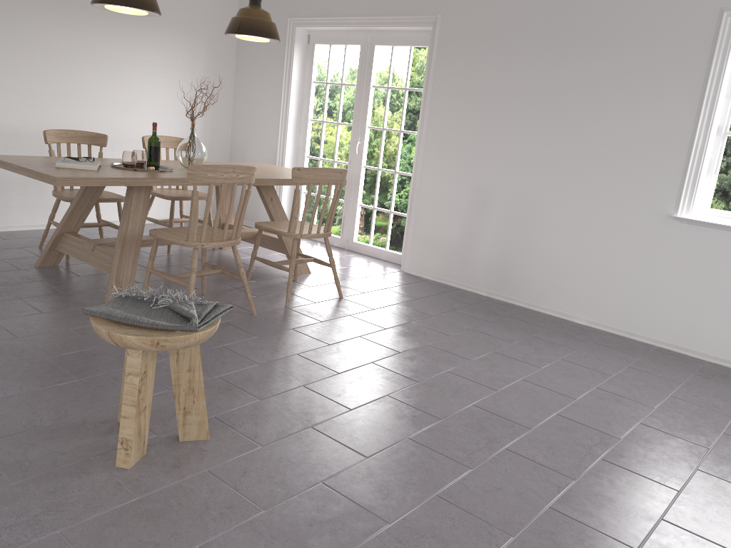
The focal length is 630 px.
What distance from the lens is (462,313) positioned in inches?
173

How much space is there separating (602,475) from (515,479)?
37cm

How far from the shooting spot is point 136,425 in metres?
2.12

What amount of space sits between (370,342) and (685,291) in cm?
207

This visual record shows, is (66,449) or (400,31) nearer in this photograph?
(66,449)

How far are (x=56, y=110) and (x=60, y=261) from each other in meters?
1.64

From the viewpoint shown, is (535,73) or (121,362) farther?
(535,73)

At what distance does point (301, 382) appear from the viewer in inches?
117

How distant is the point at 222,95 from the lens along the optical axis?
654 centimetres

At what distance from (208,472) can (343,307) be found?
2.14 metres

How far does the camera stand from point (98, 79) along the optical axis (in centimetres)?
553

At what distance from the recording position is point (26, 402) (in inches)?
97.8

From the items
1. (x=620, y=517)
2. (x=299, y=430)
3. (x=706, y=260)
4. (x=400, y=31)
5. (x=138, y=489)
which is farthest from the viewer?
(x=400, y=31)

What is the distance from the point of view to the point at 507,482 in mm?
2311

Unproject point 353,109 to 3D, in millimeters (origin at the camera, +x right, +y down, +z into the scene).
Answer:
(-109, -1522, 5855)

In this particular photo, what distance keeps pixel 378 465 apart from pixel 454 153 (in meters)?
3.22

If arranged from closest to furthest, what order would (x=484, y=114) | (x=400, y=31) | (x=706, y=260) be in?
(x=706, y=260), (x=484, y=114), (x=400, y=31)

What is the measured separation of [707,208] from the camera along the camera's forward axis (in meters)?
4.07

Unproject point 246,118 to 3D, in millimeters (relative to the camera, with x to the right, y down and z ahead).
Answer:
(-1229, -1606, 6547)

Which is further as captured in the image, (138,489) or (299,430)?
(299,430)

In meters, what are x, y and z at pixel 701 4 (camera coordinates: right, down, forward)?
(2.02, -1.62, 3.80)

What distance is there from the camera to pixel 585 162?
4.35 metres

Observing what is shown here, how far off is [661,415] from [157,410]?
2332mm
